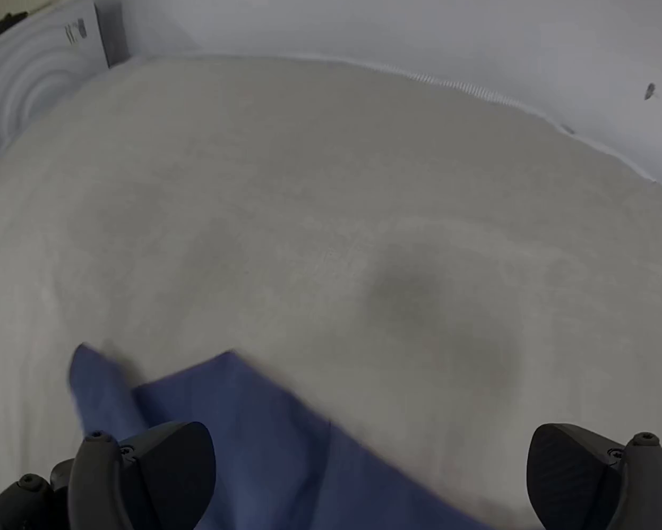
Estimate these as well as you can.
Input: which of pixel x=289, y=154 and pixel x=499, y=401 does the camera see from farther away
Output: pixel x=289, y=154
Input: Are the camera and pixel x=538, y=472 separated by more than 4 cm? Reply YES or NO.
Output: YES
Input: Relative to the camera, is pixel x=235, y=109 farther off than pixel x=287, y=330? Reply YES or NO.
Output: YES
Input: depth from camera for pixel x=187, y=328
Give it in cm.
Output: 18.3 cm
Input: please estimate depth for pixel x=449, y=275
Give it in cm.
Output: 20.9 cm
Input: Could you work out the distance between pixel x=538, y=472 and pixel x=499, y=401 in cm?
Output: 10.1 cm
